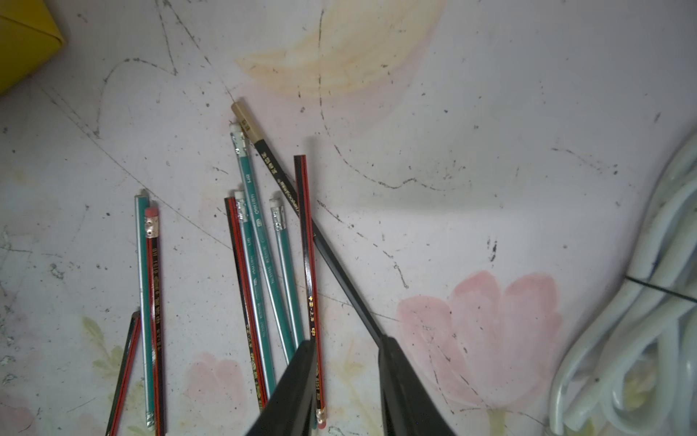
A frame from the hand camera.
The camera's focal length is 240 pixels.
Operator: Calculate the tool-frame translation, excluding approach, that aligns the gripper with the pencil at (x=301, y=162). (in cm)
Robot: 2.6cm to the left and 4.9cm up.
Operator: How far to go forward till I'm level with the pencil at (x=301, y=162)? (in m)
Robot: 0.075m.
